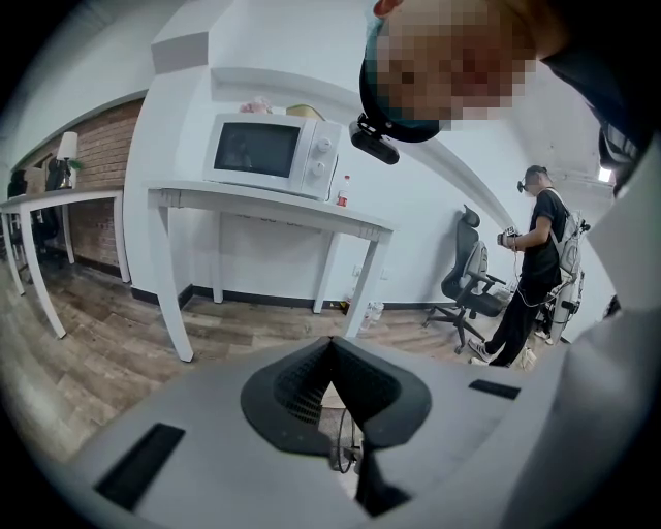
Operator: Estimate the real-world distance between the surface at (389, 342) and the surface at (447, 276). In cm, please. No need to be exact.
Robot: About 81 centimetres apart.
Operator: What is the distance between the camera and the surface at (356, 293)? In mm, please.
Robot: The surface at (356, 293) sits about 587 millimetres away.
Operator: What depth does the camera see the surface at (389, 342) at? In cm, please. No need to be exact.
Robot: Roughly 100 centimetres.
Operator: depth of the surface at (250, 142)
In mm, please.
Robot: Depth: 377 millimetres.
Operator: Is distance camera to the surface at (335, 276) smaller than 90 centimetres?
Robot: no
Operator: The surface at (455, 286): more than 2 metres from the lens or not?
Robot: no
